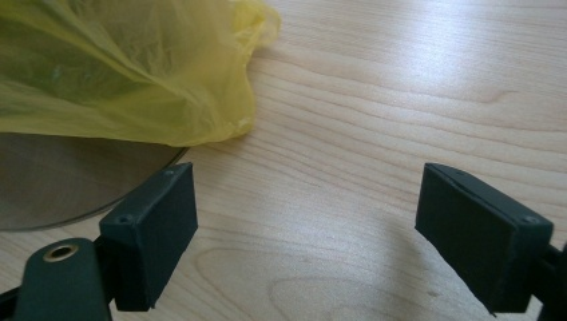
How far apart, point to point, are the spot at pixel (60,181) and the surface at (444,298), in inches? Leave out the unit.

6.5

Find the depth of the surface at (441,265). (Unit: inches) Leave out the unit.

4.1

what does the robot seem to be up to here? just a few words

handling a plastic bag at a round container

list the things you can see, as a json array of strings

["yellow plastic bag", "round-edged container", "wooden surface", "dark gripper jaws"]

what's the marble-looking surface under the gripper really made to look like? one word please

wood

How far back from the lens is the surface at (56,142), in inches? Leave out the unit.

5.7

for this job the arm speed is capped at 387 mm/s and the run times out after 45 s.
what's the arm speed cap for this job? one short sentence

the arm speed is capped at 387 mm/s.

